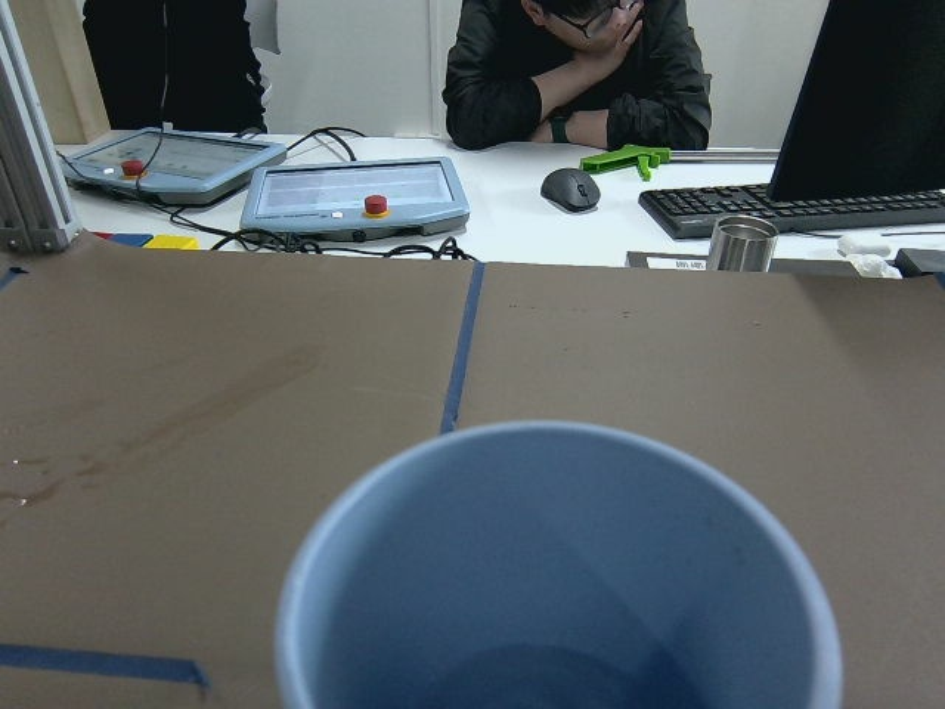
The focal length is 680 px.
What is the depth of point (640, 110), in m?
1.15
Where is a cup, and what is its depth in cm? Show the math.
Pixel: (743, 242)
Endpoints: (710, 242), (773, 245)
Span in pixels = sqrt((773 - 710)^2 + (245 - 242)^2) = 63 px
Physical span ≈ 5.5 cm
Distance = focal length * physical span / span in pixels = 680 * 5.5 / 63 = 59.4 cm
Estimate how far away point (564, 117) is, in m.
1.22
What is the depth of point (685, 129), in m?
1.13
